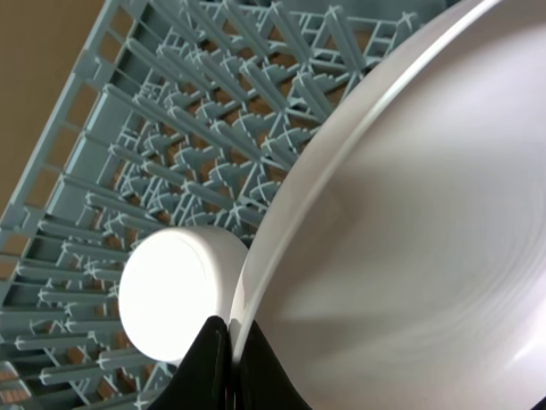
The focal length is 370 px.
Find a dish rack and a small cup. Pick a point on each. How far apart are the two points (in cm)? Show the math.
Dish rack: at (181, 158), depth ≈ 38.7 cm
Small cup: at (183, 265), depth ≈ 27.2 cm
Difference across the image ≈ 9.5 cm
Depth difference = 38.7 - 27.2 = 11.5 cm
Total distance = √(difference across the image² + depth difference²) = √(9.5² + 11.5²) = 14.9 cm
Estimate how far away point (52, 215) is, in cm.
44.6
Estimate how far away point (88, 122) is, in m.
0.436
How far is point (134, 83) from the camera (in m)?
0.460
